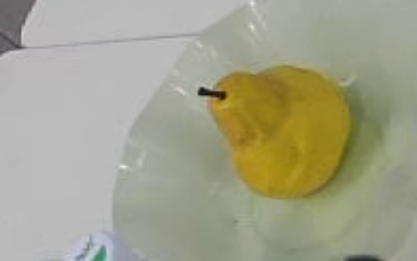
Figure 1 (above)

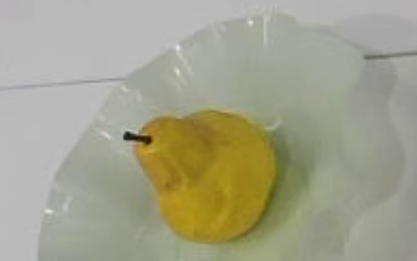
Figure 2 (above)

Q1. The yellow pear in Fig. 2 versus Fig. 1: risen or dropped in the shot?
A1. dropped

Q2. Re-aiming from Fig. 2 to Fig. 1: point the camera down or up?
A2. down

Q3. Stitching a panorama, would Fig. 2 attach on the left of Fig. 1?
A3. no

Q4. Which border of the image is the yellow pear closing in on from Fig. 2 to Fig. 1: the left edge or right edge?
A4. right edge

